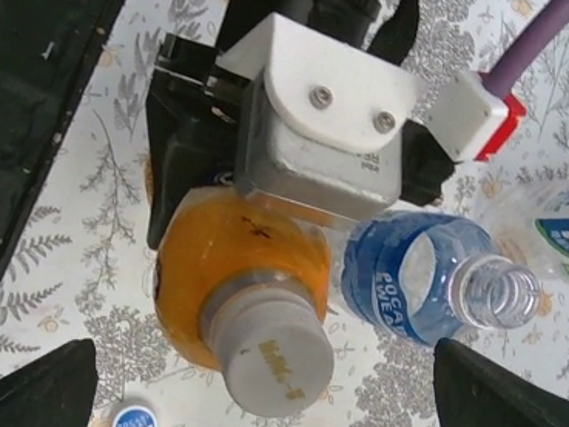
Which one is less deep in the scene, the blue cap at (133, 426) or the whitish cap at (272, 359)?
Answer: whitish cap
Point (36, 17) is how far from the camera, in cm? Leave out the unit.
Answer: 38.7
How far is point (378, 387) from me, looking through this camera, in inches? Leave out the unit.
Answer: 17.6
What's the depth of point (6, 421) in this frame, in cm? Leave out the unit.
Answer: 9.5
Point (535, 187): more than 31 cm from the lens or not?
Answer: yes
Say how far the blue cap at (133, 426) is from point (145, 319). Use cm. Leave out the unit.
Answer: 6.9
